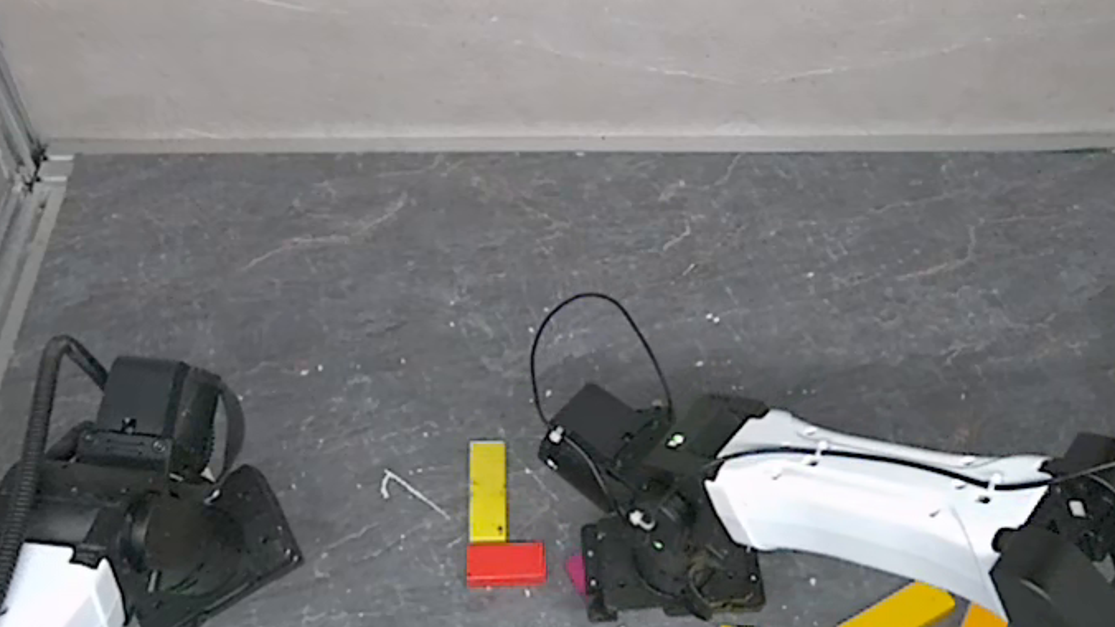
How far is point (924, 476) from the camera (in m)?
0.572
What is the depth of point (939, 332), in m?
1.091
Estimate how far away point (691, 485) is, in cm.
65.3
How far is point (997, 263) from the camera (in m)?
1.146
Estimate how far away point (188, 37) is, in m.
1.170
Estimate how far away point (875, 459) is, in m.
0.600
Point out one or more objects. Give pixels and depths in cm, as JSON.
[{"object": "yellow block", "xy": [489, 459], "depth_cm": 98.7}]
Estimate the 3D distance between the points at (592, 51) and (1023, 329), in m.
0.478
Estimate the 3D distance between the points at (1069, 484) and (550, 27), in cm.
73.1
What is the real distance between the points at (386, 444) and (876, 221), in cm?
52.2
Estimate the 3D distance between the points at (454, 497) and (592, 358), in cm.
18.1
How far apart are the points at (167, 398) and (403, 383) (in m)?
0.420
